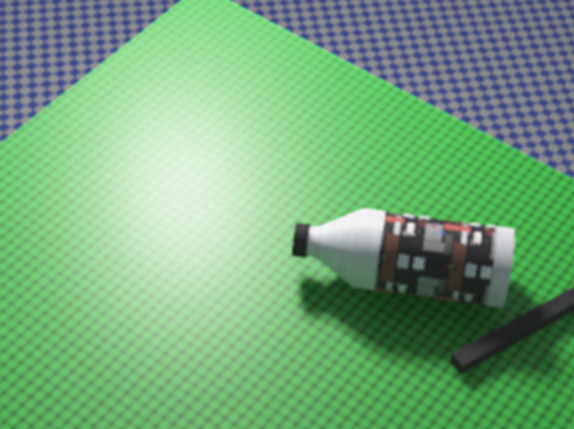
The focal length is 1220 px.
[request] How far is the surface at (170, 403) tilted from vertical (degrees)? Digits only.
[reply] 90
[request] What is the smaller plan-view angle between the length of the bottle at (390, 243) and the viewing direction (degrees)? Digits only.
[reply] 82
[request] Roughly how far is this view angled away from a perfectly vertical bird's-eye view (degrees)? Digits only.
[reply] 41
